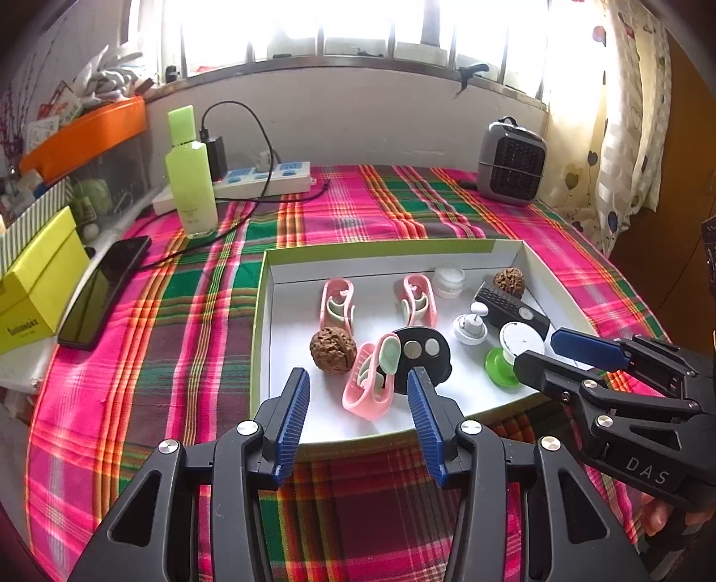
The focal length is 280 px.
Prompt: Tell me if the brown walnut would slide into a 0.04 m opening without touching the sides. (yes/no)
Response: Yes

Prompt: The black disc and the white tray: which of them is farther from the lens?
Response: The white tray

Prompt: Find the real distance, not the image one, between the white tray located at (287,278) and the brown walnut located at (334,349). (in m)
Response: Approx. 0.092 m

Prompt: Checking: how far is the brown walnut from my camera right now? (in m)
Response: Approx. 0.155 m

